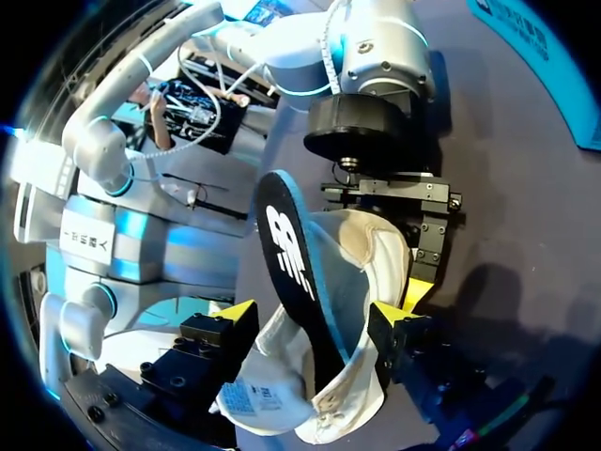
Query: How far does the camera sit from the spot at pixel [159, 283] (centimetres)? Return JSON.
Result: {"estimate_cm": 54.1}
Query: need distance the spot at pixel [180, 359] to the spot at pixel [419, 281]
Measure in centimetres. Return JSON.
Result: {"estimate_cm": 15.1}
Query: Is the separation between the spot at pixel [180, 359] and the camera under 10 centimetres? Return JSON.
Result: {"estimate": true}
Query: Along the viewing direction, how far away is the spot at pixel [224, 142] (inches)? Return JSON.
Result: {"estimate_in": 40.6}
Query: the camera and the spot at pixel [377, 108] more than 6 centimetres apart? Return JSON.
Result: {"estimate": true}
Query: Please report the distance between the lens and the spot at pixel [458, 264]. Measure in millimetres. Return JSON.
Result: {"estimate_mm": 142}
